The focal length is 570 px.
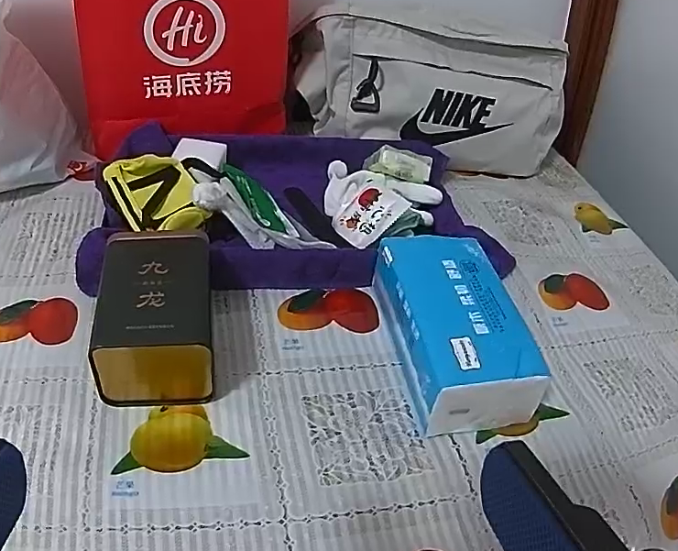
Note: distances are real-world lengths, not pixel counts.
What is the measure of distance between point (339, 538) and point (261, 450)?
79mm

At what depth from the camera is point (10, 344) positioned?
385 millimetres

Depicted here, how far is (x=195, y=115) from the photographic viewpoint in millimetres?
601

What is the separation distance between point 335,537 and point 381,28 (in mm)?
523

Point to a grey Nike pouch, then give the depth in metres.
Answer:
[438,90], 0.620 metres

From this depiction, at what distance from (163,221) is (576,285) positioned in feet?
1.330

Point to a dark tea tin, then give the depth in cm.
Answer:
[154,319], 34.5 cm

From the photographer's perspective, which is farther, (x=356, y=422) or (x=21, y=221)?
(x=21, y=221)

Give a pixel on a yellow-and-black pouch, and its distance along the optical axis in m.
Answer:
[158,195], 0.494 m

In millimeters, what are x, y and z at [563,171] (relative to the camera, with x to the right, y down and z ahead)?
(317, -143, 738)

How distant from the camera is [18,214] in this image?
51.0cm

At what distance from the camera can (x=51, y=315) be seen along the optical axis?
0.414 meters

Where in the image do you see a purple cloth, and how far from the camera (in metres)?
(291, 269), 0.468 metres

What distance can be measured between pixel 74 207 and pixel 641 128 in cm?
78.2

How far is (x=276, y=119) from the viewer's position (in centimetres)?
63.7

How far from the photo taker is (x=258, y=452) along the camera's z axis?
0.352m

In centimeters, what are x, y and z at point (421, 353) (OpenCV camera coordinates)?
(5.7, 5.2, 37.8)

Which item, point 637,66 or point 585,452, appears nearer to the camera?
point 585,452

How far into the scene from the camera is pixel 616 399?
425 mm

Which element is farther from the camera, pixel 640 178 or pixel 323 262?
pixel 640 178

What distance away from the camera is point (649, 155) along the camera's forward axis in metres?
0.746

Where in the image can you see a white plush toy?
(343, 190)

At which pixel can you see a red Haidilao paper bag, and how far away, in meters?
(183, 26), 0.531 meters
